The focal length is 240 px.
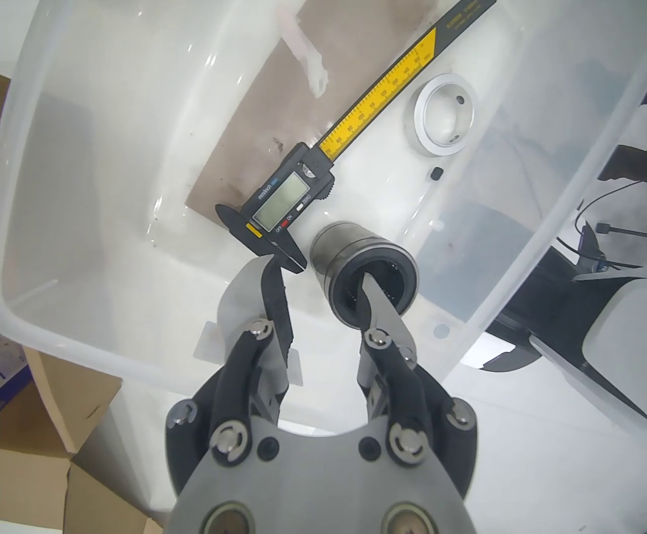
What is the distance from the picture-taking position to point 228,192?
0.539ft

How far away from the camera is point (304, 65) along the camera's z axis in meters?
0.145

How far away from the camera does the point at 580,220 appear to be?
0.664 metres

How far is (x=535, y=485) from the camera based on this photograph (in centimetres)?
166.4

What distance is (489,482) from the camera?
62.06 inches

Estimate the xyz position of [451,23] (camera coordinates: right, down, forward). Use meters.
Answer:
(0.085, -0.164, 0.141)

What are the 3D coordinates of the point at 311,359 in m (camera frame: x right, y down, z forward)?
(-0.007, 0.077, 0.226)

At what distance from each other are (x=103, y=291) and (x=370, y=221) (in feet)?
0.681

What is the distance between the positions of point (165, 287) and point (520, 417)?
1.985 meters

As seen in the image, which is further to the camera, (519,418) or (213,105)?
(519,418)

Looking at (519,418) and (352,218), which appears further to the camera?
(519,418)

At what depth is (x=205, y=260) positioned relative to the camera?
17.8cm

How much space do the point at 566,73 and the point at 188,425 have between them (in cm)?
32.8

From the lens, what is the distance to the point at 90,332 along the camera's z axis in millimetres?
171

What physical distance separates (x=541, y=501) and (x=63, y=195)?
10.474ft

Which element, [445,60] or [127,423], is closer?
[445,60]

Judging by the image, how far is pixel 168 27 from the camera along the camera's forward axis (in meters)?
0.127

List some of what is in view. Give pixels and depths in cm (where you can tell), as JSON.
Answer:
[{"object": "silver ring", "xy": [445, 118]}, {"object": "steel cylindrical bearing", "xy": [343, 243]}, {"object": "clear plastic bin", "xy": [101, 359]}, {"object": "brown card", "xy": [263, 126], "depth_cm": 15.4}]
